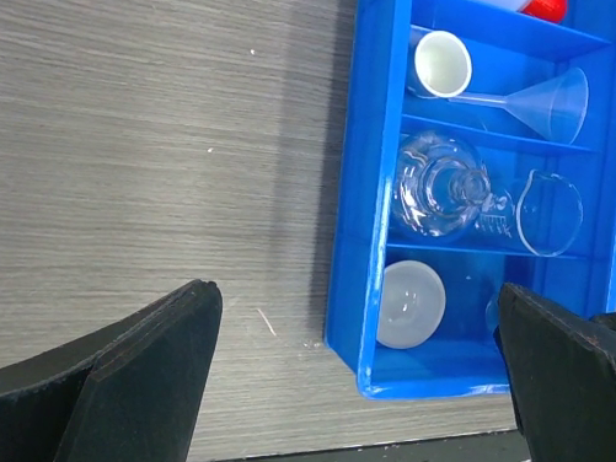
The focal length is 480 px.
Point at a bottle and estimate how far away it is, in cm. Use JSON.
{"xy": [443, 186], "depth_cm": 31.8}
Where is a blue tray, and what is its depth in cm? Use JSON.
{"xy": [519, 50], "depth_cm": 39.5}
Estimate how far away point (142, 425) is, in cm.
9.7
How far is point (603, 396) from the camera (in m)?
0.09
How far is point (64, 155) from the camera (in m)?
0.29
